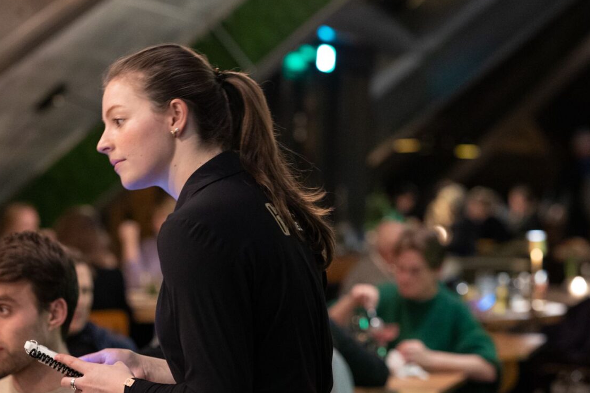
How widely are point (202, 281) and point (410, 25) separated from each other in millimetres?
11888

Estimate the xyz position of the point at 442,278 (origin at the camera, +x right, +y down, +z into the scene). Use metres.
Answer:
(1.19, 0.66, 8.46)

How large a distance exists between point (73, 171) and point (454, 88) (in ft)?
21.2

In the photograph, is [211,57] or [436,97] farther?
[436,97]

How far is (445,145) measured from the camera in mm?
16240

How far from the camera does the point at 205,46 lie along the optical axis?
9.21m

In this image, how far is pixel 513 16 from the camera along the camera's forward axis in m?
13.8

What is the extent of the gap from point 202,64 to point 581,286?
7148mm

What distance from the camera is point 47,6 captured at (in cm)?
669

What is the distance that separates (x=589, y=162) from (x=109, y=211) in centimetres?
834

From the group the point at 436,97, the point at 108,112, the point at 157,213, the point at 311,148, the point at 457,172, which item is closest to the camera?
the point at 108,112

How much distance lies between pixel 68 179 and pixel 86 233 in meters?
2.91

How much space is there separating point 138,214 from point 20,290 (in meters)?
8.67

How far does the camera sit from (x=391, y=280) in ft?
20.1

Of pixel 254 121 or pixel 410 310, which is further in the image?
pixel 410 310

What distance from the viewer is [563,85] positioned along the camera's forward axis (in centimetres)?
1769

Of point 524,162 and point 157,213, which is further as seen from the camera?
point 524,162

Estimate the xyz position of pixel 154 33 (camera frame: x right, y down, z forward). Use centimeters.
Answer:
(-111, -129, 835)

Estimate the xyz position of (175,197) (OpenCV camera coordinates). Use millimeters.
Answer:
(-206, 2, 1824)

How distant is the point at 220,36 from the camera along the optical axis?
9209 mm

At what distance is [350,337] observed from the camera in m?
3.83

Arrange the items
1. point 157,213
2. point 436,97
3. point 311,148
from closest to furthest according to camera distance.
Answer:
point 157,213
point 311,148
point 436,97

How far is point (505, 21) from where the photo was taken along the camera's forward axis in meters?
13.9
